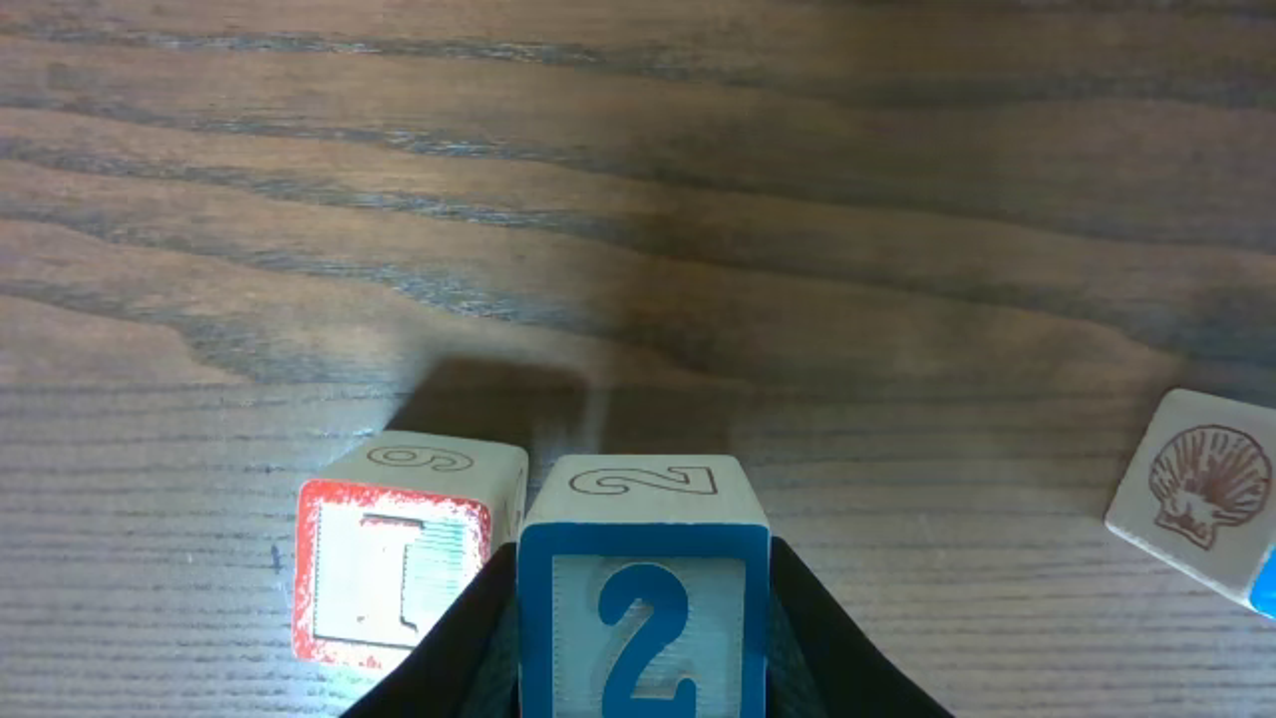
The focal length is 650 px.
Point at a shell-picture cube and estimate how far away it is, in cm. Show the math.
Location: (1203, 491)
Endpoints: (1186, 574), (1263, 407)
Size in the image = √((1263 - 1186)² + (574 - 407)²) = 184 px
True size ≈ 2.9 cm
Depth = focal length · true size / size in the image = 650 · 2.9 / 184 = 10.2 cm
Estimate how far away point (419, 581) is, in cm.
9.7
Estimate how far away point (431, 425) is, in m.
0.13
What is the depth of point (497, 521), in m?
0.10
